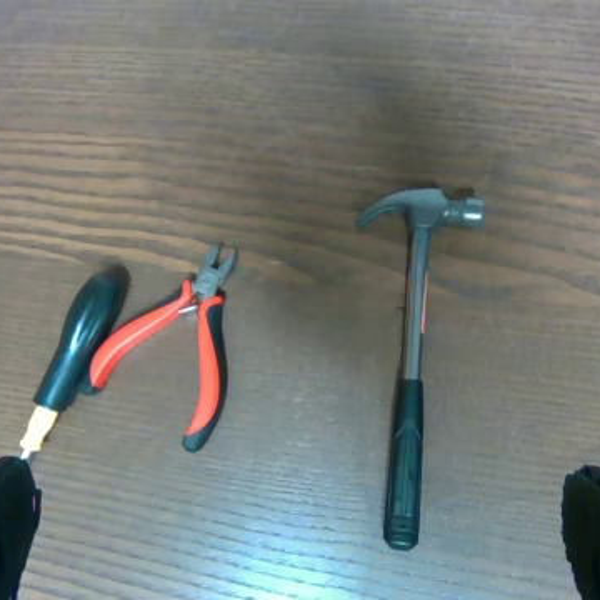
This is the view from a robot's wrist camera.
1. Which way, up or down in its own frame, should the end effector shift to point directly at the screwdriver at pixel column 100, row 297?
Down
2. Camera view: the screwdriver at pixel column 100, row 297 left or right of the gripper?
Left
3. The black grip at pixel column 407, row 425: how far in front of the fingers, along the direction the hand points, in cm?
Around 14.5cm
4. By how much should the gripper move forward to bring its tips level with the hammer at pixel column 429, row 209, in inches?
Around 8.3in
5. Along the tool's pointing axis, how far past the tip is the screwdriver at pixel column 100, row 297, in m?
Around 0.189m
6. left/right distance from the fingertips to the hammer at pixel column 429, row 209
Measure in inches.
Right 2.7in
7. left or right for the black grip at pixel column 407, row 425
Right
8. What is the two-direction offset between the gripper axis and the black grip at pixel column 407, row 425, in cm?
Right 5.3cm; down 10.3cm
